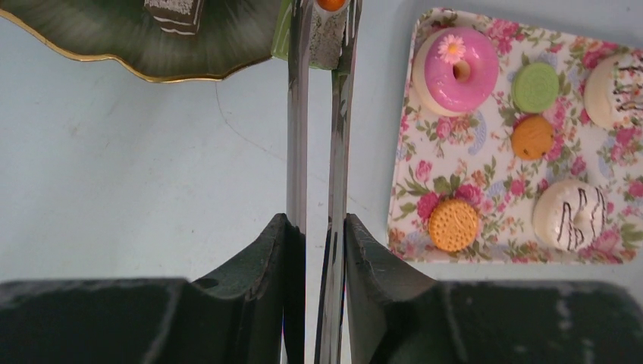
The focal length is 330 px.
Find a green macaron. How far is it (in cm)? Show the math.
Location: (534, 86)
Opposite edges: (535, 63), (535, 112)
Size in pixels = 112 − 63 = 49 px
Physical size ≈ 4.4 cm
Depth = focal length × physical size ÷ size in pixels = 330 × 4.4 ÷ 49 = 29.6 cm
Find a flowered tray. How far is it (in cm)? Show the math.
Location: (456, 161)
Opposite edges: (515, 262), (518, 24)
Size in pixels = √((518 − 515)² + (262 − 24)²) = 238 px
Physical size ≈ 21.9 cm
Depth = focal length × physical size ÷ size in pixels = 330 × 21.9 ÷ 238 = 30.4 cm
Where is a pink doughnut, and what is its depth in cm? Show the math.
Location: (454, 86)
Opposite edges: (455, 27), (455, 115)
Size in pixels = 115 − 27 = 88 px
Physical size ≈ 6.6 cm
Depth = focal length × physical size ÷ size in pixels = 330 × 6.6 ÷ 88 = 24.8 cm
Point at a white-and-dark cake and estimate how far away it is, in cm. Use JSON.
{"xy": [180, 20], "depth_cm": 19.7}
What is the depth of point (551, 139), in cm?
30.7
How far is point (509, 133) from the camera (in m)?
0.30
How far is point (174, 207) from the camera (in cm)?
25.5
